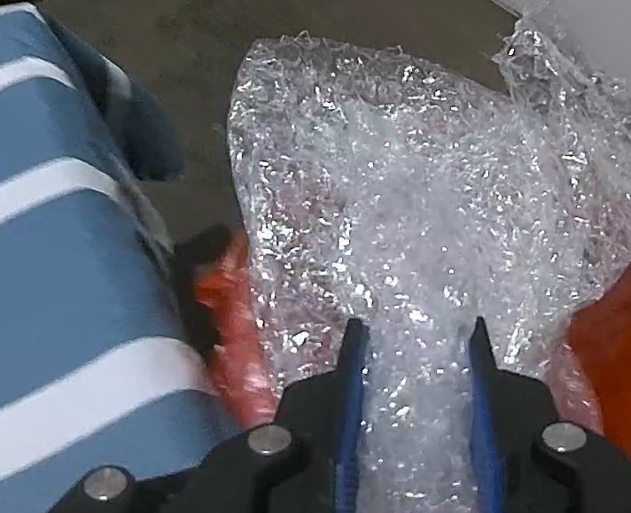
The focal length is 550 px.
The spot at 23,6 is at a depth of 41.6 cm.
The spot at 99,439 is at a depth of 19.5 cm.
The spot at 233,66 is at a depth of 123.6 cm.
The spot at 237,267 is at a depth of 27.1 cm.
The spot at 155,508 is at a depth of 7.8 cm.
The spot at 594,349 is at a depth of 36.3 cm.
